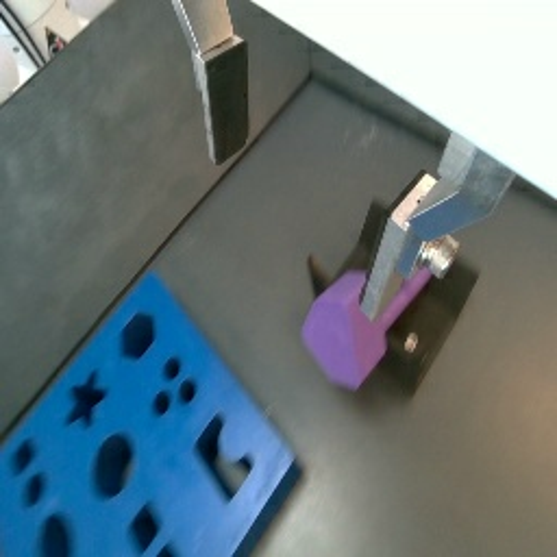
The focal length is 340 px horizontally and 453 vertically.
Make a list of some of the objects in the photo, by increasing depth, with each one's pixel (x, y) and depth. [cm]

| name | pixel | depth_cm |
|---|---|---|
| purple hexagonal block | [347, 344] | 24.3 |
| blue shape sorting board | [149, 442] | 31.3 |
| black metal bracket | [416, 340] | 33.2 |

